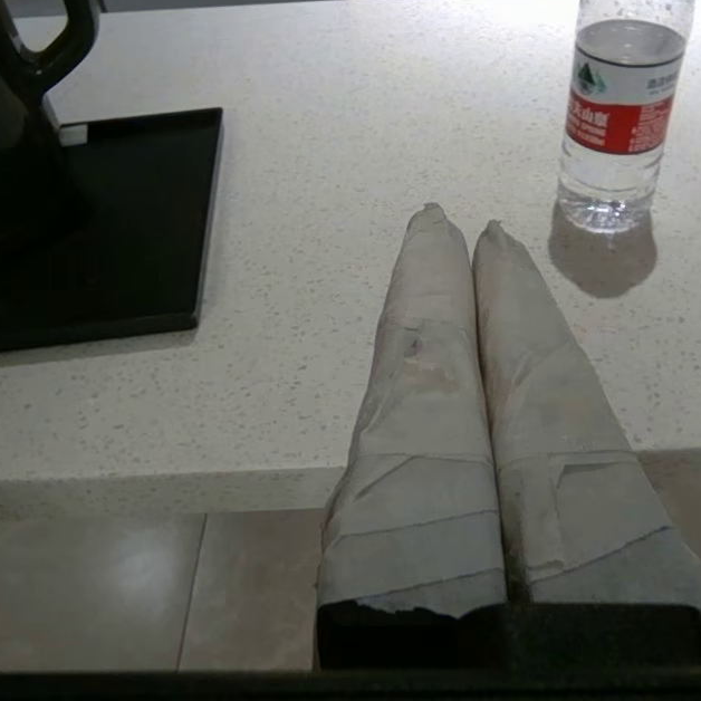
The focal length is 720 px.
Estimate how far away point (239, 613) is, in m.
1.067
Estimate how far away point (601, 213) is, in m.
0.451
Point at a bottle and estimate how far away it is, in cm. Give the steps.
Pixel: (623, 87)
Edges: (572, 63), (679, 75)
Apparent size = √((679 - 572)² + (75 - 63)²) = 108 px
Real size ≈ 5.9 cm
Distance = focal length × real size / apparent size = 720 × 5.9 / 108 = 39.3 cm
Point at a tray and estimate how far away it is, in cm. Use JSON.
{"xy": [137, 221], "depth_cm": 49.2}
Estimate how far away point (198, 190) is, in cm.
51.4
